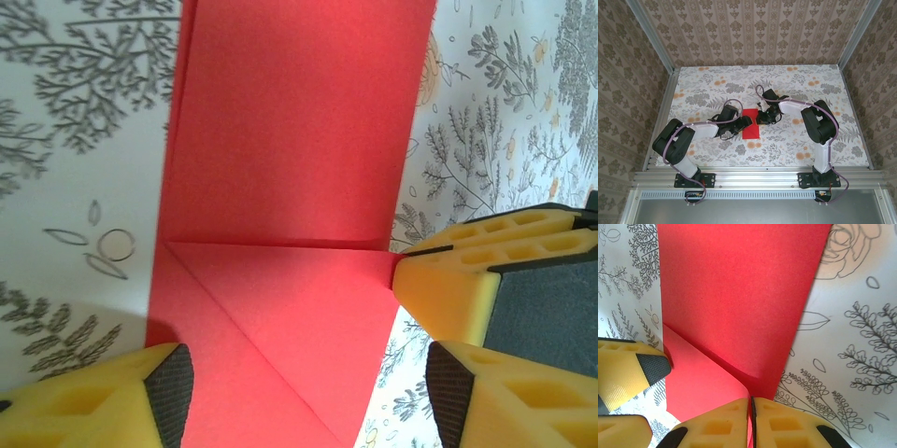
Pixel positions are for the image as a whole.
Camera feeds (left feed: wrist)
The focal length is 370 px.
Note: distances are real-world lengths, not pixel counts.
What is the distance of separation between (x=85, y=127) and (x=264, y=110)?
1.72 inches

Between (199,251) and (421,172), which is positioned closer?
(199,251)

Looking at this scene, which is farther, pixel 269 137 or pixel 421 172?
pixel 421 172

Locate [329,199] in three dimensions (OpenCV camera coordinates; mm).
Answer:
(9, -8, 122)

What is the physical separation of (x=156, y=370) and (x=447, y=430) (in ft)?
0.21

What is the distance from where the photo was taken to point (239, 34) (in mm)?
88

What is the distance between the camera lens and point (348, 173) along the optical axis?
0.13 metres

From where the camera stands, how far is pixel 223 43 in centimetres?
8.6

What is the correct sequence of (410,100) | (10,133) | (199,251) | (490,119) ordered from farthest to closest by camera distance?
1. (490,119)
2. (410,100)
3. (199,251)
4. (10,133)

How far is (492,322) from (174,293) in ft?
0.29

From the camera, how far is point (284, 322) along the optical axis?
0.12 m

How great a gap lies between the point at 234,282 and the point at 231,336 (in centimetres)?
1.7

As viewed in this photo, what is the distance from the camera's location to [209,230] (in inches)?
3.69

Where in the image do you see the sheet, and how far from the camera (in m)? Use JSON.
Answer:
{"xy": [290, 140], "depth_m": 0.105}

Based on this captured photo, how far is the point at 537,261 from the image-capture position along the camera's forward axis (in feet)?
0.34

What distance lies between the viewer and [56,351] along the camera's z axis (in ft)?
0.25

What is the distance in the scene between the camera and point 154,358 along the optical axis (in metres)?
0.08

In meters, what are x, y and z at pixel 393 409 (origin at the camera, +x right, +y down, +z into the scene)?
(0.048, 0.097, 0.190)
